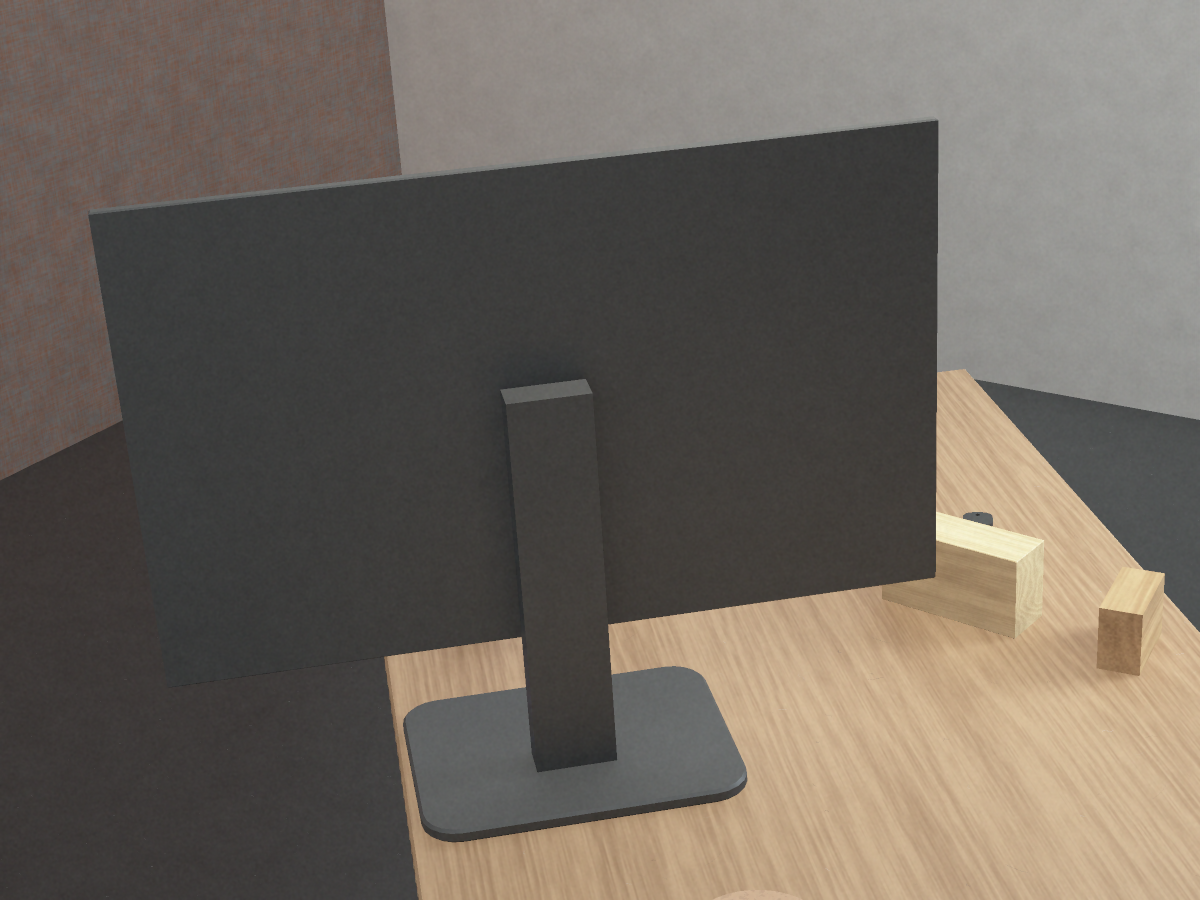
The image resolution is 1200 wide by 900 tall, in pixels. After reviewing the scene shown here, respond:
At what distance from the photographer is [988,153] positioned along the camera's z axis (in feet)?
13.404

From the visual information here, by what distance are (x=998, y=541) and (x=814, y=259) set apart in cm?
33.9

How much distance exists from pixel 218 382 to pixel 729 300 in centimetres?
32.4

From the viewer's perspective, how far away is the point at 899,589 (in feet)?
5.260

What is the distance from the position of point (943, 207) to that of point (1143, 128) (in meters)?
0.456

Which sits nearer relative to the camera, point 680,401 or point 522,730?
point 680,401

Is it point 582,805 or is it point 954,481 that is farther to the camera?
point 954,481

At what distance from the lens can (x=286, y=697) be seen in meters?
3.288

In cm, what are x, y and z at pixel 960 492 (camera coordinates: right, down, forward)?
(30.8, 3.6, 178.2)

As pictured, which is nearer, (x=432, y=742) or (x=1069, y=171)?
(x=432, y=742)

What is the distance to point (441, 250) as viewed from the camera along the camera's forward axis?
1276mm

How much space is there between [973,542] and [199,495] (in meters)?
0.586

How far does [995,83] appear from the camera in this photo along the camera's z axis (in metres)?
4.021

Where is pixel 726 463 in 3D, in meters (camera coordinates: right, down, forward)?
(0.083, 0.009, 1.370)

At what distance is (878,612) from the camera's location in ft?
5.247

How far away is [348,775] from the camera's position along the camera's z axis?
307.1cm

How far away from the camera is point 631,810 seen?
1.366 m
